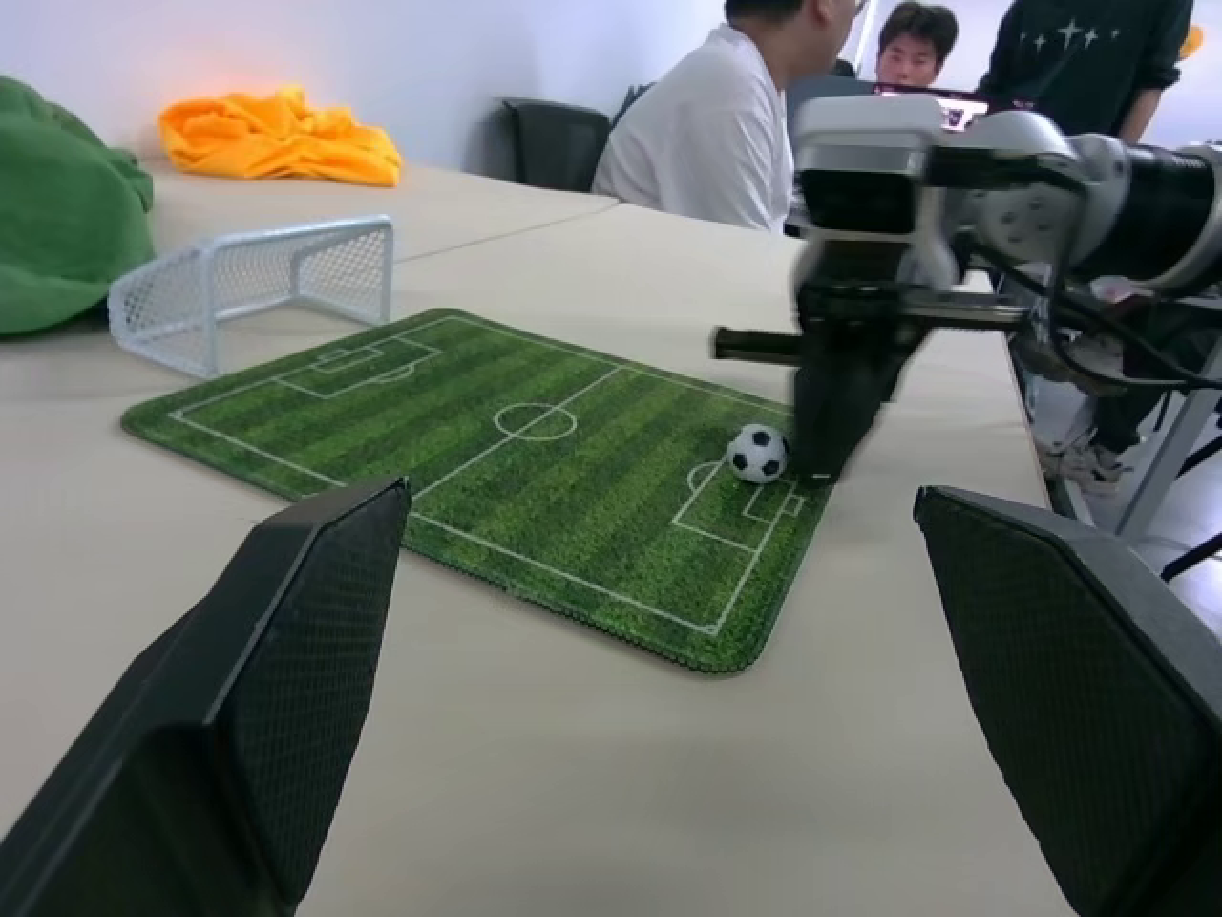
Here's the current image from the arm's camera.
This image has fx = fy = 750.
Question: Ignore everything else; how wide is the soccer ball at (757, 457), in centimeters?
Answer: Maybe 2.2 cm.

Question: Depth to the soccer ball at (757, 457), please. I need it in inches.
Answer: It's 11.0 in away.

